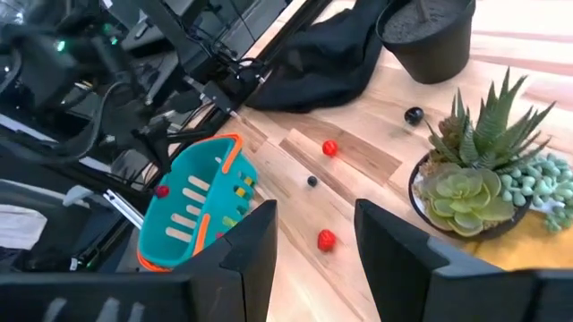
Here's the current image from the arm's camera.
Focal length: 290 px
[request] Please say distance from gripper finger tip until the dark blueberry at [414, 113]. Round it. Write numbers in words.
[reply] Thirty-three centimetres.
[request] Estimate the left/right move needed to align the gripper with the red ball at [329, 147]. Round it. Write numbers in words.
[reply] Five centimetres right.
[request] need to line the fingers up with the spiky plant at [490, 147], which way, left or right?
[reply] Right.
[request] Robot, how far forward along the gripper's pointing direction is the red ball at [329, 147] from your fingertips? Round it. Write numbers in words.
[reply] Thirty-four centimetres.
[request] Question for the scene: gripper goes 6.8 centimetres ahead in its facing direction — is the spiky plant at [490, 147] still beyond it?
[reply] Yes.
